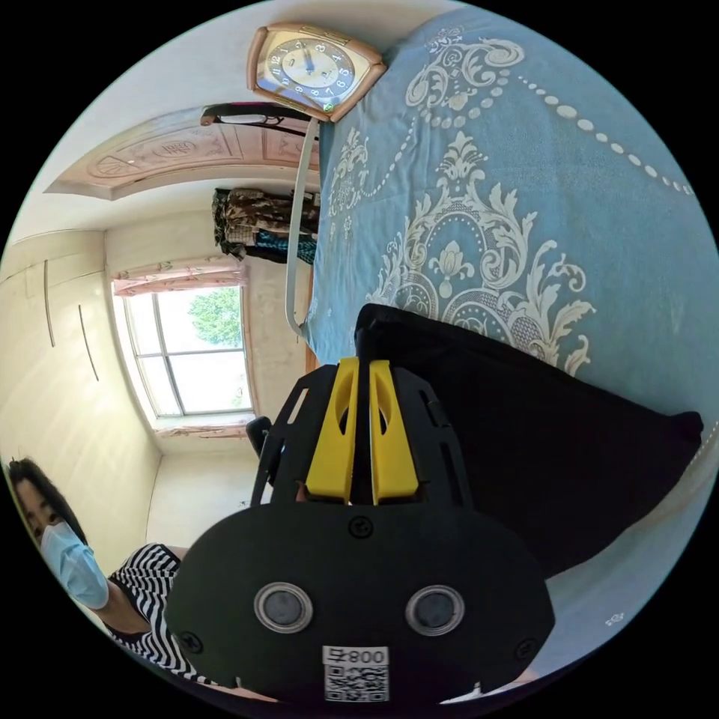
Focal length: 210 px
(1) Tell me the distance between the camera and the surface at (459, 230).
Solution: 14 cm.
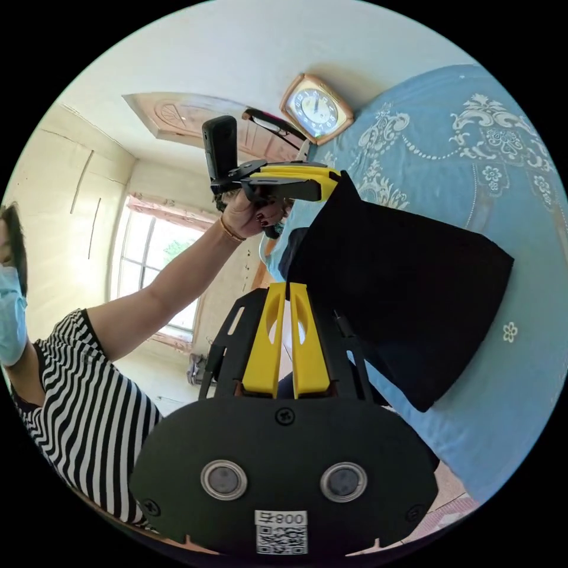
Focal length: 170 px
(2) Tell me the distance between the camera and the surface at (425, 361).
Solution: 13 cm.
